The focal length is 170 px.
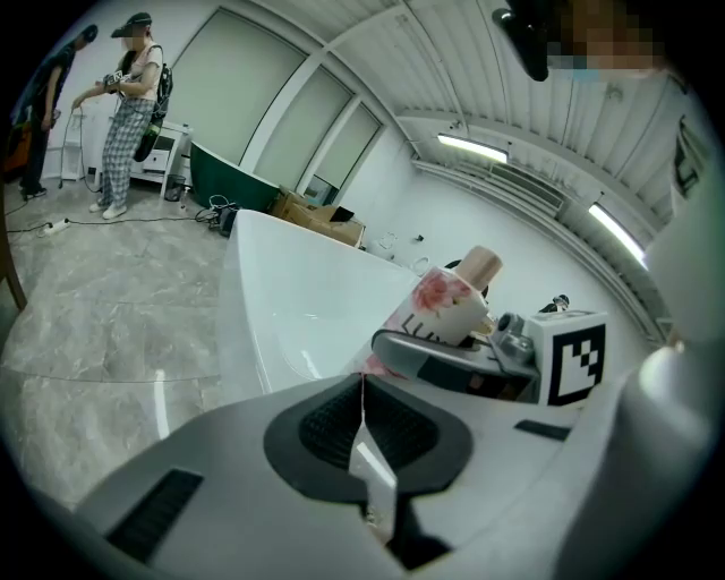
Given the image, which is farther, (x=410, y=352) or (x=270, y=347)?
(x=270, y=347)

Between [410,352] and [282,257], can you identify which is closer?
[410,352]

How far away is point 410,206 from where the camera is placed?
12.786 ft

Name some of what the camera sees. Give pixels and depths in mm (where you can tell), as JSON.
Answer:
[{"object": "person", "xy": [130, 108]}, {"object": "dark green tub", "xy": [232, 182], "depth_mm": 1543}, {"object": "bottle", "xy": [442, 307]}]

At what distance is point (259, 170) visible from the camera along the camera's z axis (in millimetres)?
2170

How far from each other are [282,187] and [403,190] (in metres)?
3.064

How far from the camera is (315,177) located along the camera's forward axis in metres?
2.901

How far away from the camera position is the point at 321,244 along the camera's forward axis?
0.845m

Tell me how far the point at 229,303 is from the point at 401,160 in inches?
175.99

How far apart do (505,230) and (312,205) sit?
11.574 feet

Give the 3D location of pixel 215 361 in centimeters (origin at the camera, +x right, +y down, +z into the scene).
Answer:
(-63.0, 32.0, 57.3)

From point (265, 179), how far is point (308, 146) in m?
0.923

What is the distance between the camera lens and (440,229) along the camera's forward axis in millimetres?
3452

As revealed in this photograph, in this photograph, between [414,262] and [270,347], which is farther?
[414,262]

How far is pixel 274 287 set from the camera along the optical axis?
0.788 m

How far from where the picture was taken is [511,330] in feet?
0.413

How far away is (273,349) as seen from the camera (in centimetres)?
20.3

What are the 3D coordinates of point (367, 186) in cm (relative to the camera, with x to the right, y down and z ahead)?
(13.0, -221.5, 339.3)
